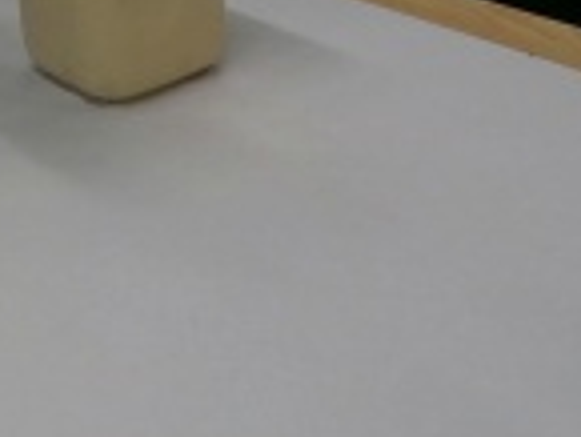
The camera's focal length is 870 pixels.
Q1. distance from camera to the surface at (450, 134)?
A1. 39.8cm

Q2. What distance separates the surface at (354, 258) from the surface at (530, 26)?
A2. 29.1cm

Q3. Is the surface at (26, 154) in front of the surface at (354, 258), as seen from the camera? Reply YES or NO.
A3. NO

